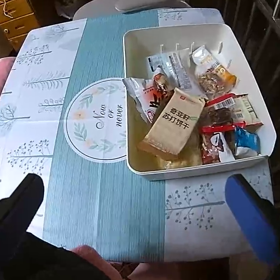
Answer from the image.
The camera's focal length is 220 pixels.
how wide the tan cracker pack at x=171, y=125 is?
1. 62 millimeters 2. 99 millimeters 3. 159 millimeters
1. 62 millimeters
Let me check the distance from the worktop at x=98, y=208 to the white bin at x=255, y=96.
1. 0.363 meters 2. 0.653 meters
1. 0.363 meters
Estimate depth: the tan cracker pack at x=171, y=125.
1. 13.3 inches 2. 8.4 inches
1. 13.3 inches
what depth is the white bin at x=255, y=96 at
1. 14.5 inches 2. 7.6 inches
1. 14.5 inches
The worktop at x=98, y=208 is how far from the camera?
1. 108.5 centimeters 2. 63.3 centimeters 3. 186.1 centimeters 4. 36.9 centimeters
4. 36.9 centimeters
